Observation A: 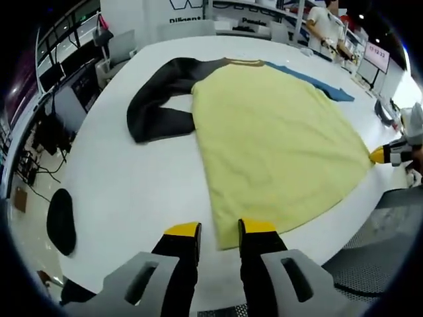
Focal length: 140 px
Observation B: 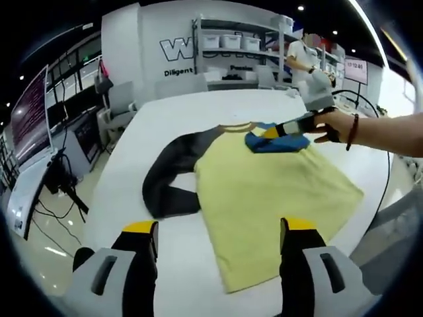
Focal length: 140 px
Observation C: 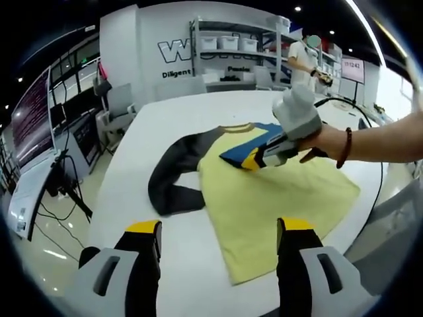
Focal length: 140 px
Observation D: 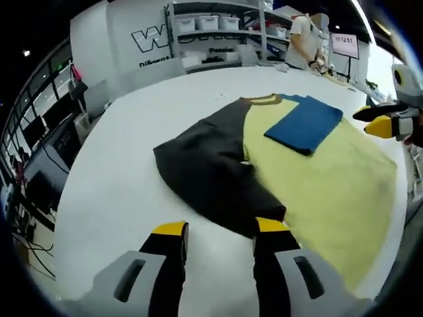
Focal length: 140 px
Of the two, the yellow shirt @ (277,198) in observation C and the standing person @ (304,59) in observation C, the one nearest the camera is the yellow shirt.
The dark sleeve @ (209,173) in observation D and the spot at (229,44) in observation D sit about 304 cm from each other.
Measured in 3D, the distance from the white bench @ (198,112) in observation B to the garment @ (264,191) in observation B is 49 cm.
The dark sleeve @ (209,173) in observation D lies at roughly 15 cm from the camera.
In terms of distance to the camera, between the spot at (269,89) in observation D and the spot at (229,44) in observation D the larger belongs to the spot at (229,44) in observation D.
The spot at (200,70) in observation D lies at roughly 196 cm from the camera.
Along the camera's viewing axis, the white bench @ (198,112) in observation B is 62 cm out.
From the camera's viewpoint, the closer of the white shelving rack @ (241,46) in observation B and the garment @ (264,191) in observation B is the garment.
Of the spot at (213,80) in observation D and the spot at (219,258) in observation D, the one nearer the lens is the spot at (219,258) in observation D.
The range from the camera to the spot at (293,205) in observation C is 22 cm.
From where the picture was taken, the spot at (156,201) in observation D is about 16 cm away.
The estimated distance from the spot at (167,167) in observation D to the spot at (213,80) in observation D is 54 cm.
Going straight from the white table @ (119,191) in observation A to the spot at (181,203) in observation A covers 8 cm.
